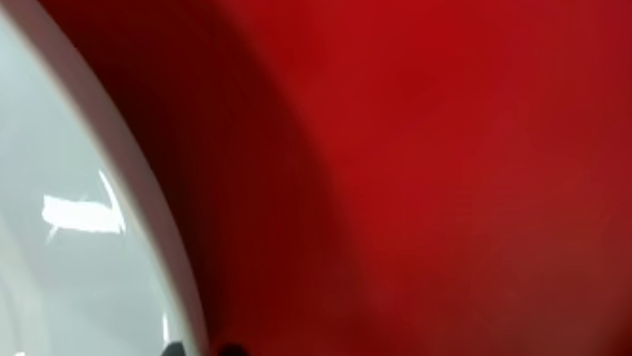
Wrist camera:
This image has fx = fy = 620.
Is the camera more than 20 cm away from point <256, 265>? (Y/N)
N
Is the camera more than 7 cm away from point <503, 263>? (Y/N)
Y
Is the camera more than 7 cm away from point <364, 284>? (Y/N)
Y
Is the camera more than 20 cm away from point <358, 221>? (Y/N)
N
Is the camera more than 4 cm away from point <473, 71>? (Y/N)
Y
Is the camera more than 14 cm away from point <594, 109>? (Y/N)
N
what's the real distance point <364, 284> to point <335, 178>
(Unit: cm) Roughly is fine. Digits only.
2
